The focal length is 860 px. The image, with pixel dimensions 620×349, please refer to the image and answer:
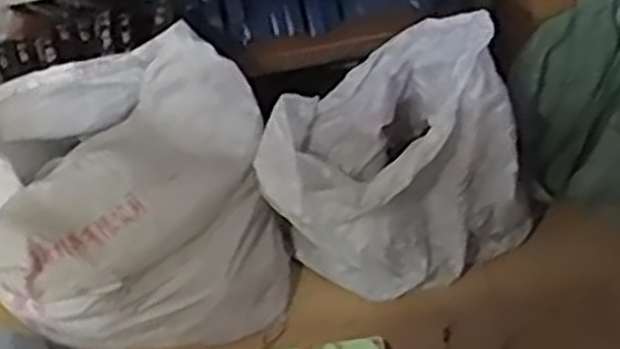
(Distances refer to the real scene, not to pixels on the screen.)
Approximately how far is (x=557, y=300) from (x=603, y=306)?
96 mm

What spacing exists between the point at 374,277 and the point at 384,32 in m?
0.536

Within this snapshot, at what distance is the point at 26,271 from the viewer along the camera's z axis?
1584 mm

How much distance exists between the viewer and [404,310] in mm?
1869

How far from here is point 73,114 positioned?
1.803m

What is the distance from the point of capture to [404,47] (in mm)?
1634

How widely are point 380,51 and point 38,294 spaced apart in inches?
31.58

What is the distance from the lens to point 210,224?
174.3 centimetres

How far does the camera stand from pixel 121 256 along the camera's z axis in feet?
5.405

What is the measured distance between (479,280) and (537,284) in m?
0.121

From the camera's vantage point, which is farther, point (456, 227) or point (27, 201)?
point (456, 227)

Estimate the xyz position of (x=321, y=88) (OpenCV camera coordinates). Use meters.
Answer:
(0.026, -0.200, 2.009)

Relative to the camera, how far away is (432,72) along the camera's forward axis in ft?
5.412

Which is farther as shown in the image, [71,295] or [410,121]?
[410,121]

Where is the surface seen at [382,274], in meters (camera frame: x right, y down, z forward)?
(0.157, 0.218, 1.879)

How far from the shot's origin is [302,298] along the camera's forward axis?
6.280 feet

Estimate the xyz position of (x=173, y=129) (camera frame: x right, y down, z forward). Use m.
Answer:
(-0.275, -0.092, 1.747)

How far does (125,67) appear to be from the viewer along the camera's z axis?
1.764m

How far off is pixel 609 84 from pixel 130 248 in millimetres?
970

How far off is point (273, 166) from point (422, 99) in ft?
1.113

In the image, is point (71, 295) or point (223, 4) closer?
point (71, 295)
